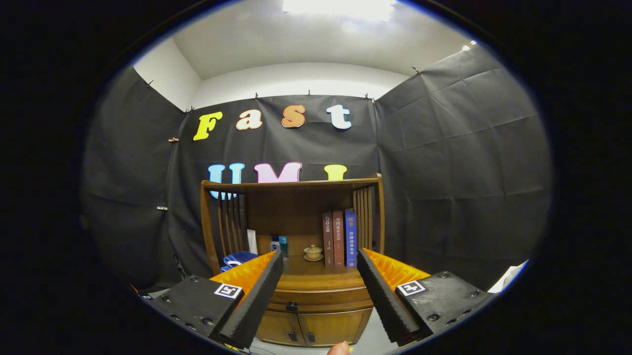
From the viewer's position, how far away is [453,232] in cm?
59.3

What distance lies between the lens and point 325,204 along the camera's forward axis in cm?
77.2

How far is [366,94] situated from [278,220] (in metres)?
1.66

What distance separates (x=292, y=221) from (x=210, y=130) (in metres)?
1.23

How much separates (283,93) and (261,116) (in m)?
0.44

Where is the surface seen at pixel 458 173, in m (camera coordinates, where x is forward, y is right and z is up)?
(0.612, 0.726, 0.065)

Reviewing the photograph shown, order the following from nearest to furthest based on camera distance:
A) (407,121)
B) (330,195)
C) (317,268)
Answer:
1. (317,268)
2. (330,195)
3. (407,121)

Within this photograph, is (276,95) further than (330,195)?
Yes

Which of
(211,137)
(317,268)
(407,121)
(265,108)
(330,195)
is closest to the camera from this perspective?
(317,268)

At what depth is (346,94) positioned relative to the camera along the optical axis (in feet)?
4.85

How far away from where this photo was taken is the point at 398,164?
1081 millimetres

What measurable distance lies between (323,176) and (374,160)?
45.6 cm

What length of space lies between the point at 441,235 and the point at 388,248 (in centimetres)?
49.7

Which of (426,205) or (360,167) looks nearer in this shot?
(426,205)

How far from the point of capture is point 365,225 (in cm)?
55.9

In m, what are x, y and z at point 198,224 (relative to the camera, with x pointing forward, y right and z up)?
(1.029, -1.017, -0.389)

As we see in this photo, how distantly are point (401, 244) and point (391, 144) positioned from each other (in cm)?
87.5

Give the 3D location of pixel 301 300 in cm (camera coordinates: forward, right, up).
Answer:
(37.5, -5.8, -41.5)

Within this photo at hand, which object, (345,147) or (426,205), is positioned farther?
(345,147)

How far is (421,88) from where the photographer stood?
2.679 ft

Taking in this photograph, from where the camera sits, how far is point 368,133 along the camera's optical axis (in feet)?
4.29

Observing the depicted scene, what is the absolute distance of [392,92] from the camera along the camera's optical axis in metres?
1.16

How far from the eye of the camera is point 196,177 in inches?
41.65
